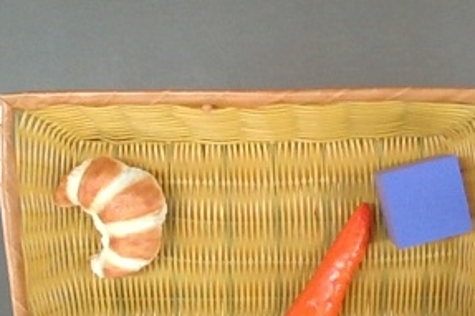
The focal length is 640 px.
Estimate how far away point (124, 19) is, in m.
0.538
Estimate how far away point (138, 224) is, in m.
0.514
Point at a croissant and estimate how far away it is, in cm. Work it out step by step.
Location: (124, 204)
Edge pixels: (89, 159), (145, 264)
Size in pixels = sqrt((145 - 89)^2 + (264 - 159)^2) = 119 px
Physical size: about 9.6 cm
Depth = focal length * physical size / size in pixels = 640 * 9.6 / 119 = 51.6 cm
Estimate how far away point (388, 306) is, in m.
0.564
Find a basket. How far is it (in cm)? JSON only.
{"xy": [265, 174], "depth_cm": 55.2}
